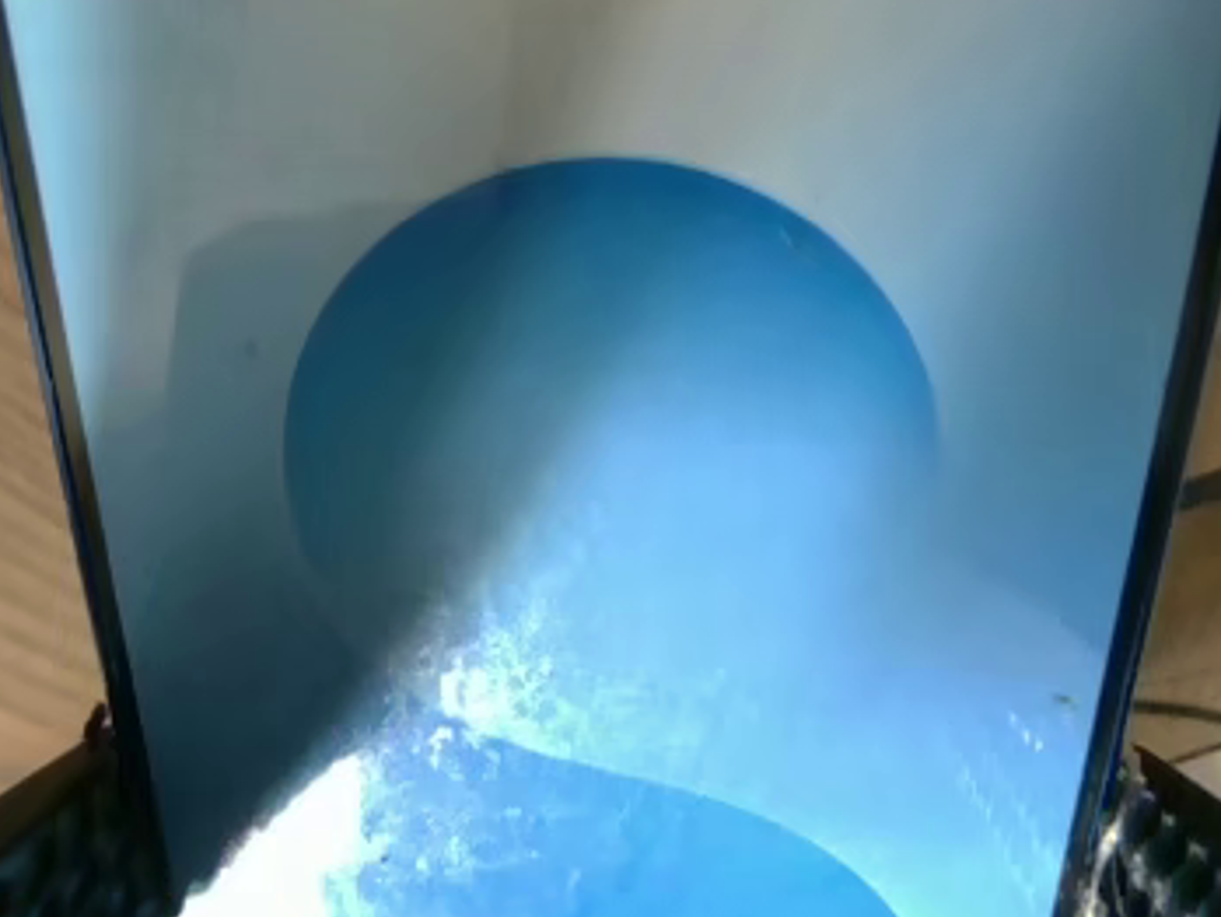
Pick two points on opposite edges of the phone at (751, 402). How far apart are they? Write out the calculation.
Physical size ≈ 7.4 cm
Edge pixels: (50, 402), (1194, 402)
Size in pixels = 1194 - 50 = 1144 px
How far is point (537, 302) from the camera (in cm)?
7.0
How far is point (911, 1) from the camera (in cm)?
6.2
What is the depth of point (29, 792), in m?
0.080
